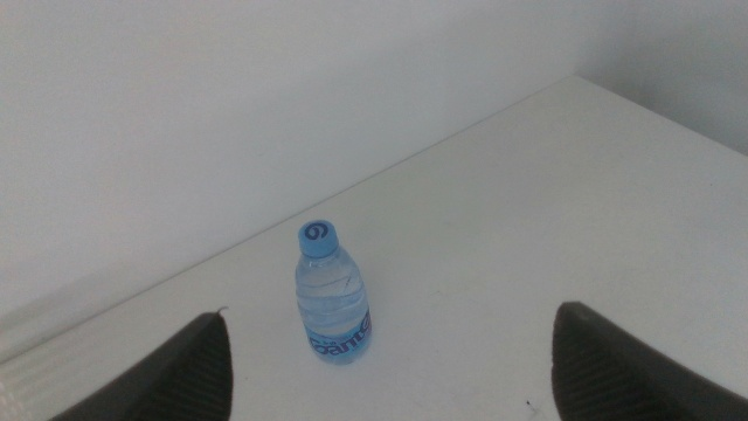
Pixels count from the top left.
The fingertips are 14.6 inches off the tabletop.
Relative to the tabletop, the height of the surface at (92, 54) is 11.1 inches.
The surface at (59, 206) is 6.1 inches above the tabletop.
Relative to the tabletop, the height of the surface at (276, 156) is 4.0 inches.
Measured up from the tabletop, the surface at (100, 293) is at 1.1 inches.
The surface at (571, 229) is 0.0 inches above the tabletop.
